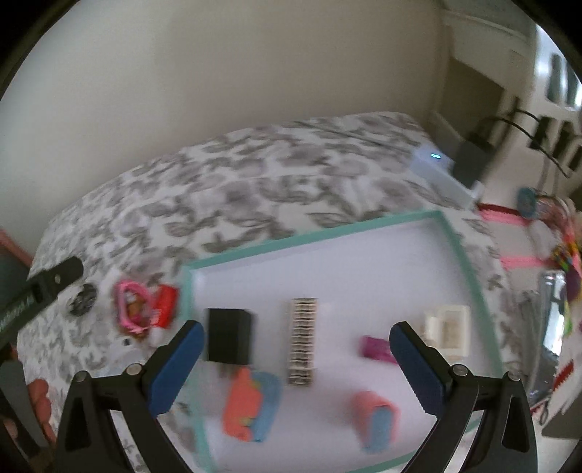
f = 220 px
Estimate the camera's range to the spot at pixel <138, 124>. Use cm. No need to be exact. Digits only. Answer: 36
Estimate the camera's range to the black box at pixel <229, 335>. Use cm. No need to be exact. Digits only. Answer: 18
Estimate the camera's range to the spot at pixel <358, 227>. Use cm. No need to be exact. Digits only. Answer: 22
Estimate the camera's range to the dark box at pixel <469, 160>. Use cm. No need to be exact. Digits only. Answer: 20
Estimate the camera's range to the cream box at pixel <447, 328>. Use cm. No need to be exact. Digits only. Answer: 16
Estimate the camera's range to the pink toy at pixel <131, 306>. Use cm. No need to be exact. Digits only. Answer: 21
